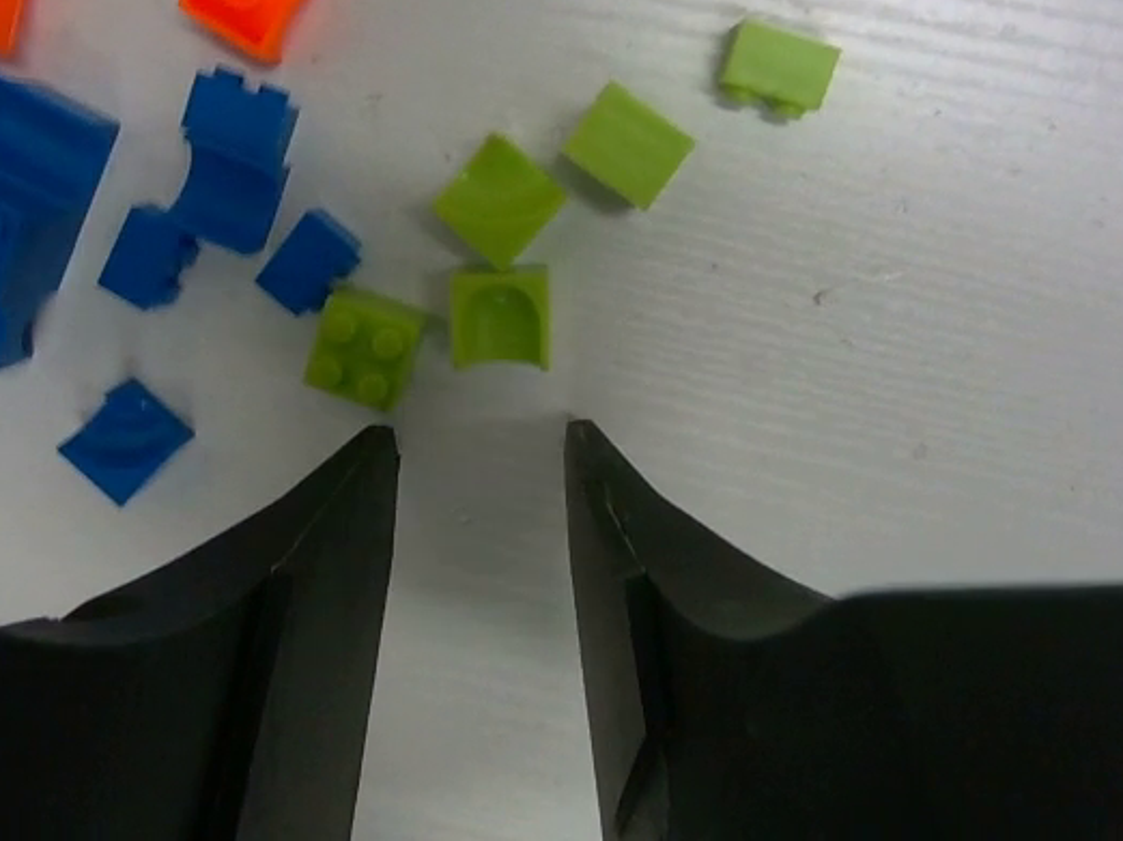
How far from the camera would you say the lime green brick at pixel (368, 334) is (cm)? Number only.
13.8
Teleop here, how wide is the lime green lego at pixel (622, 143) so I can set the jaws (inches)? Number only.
0.6
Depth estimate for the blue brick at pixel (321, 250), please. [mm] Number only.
142
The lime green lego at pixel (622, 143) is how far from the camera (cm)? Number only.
12.6
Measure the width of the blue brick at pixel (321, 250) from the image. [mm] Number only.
11
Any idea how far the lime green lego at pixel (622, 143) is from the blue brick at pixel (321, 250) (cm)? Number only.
5.3
